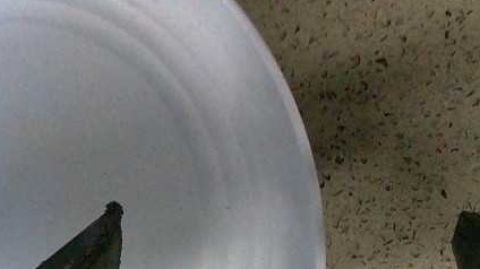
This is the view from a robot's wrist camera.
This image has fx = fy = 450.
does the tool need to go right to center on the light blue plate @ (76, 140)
no
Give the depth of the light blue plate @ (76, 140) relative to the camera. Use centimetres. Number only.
15.2
